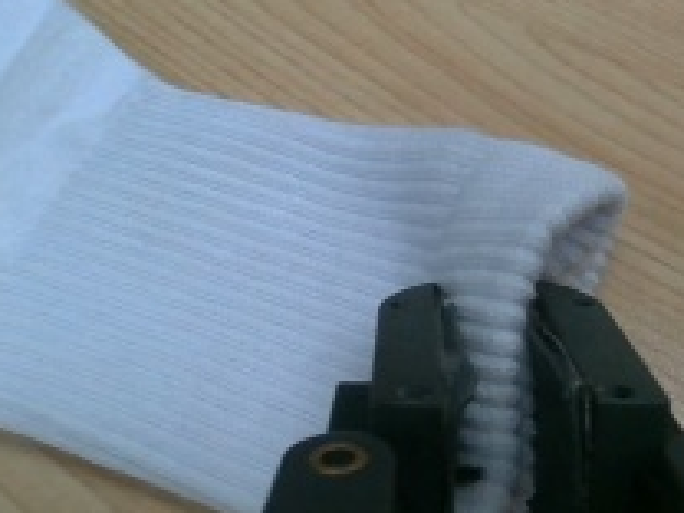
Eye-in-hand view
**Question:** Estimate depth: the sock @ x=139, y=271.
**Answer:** About 125 mm from the camera.

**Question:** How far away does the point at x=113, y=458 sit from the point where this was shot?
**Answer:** 109 mm from the camera.

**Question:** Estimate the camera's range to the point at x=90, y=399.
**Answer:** Looks like 109 mm.

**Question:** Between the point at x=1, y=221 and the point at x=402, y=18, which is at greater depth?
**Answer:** The point at x=402, y=18.

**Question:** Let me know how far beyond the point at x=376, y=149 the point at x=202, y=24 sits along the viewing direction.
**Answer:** 46 mm more distance.

